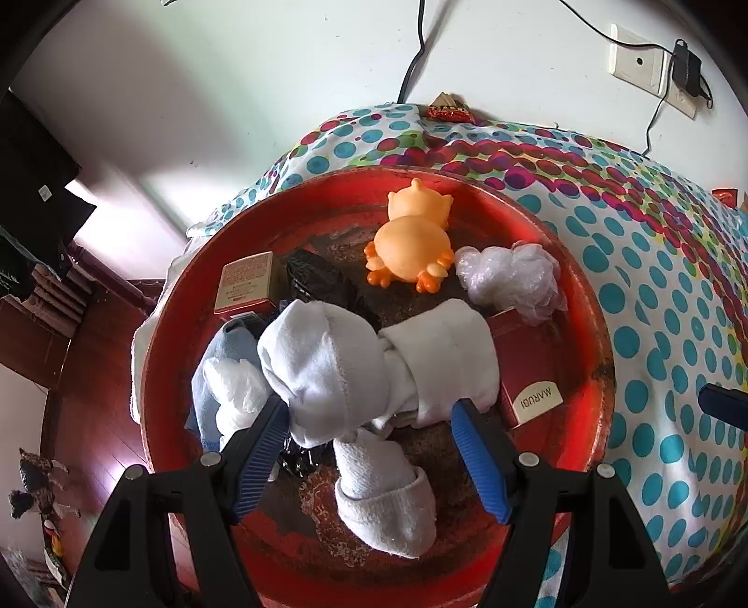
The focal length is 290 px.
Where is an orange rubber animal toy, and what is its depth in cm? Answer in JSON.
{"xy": [411, 249], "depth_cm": 17.2}
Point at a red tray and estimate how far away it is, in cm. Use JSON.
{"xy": [302, 560], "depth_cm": 13.4}
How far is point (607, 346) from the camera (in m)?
0.119
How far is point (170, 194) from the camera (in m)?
0.562
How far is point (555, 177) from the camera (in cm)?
23.0
